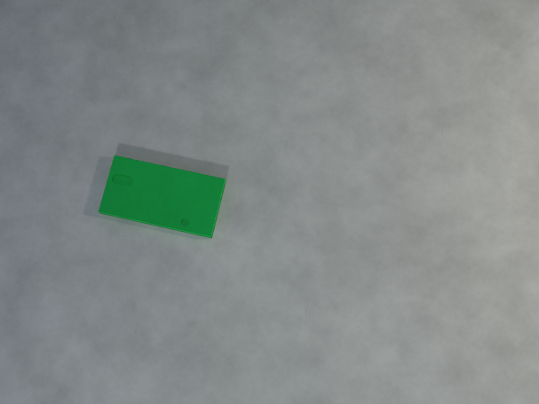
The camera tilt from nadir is 12 deg.
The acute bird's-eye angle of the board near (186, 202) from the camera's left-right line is 13 deg.
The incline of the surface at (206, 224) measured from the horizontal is 0 deg.
